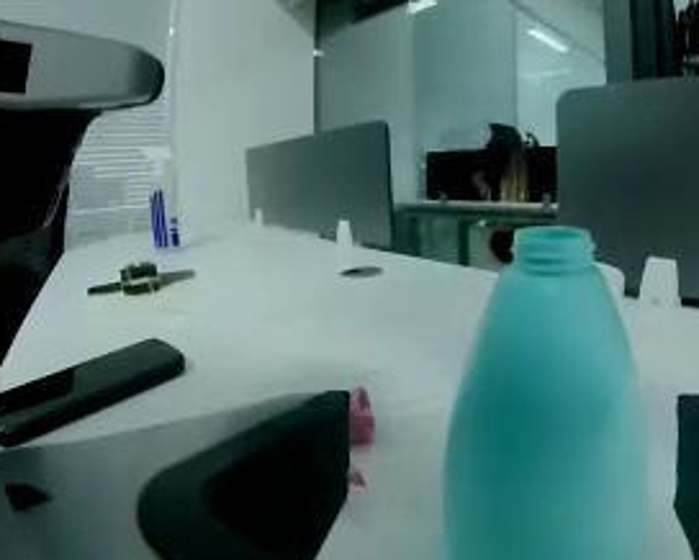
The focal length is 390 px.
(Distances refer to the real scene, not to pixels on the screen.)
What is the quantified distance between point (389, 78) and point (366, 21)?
293 millimetres

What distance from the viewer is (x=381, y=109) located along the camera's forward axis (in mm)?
1535

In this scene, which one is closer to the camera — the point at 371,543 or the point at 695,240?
the point at 371,543

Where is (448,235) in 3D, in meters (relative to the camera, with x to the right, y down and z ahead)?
(0.362, -0.164, 1.426)

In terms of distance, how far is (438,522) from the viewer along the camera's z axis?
177 millimetres

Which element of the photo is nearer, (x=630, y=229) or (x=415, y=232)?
(x=630, y=229)

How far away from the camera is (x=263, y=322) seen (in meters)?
0.473

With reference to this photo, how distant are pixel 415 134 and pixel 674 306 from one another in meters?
1.323

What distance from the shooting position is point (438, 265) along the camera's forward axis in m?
0.634

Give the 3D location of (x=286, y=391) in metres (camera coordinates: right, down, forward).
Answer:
(-0.050, 0.086, 0.318)

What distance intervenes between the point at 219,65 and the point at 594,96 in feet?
4.944

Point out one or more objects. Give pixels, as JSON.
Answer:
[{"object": "bottle", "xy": [551, 435]}]

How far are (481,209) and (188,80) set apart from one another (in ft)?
3.952

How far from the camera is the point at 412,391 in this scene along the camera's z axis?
0.960ft

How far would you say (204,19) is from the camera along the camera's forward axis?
1.361 meters

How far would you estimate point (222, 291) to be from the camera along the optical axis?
1.987ft

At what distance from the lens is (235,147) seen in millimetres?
1571

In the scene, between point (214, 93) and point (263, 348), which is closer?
point (263, 348)
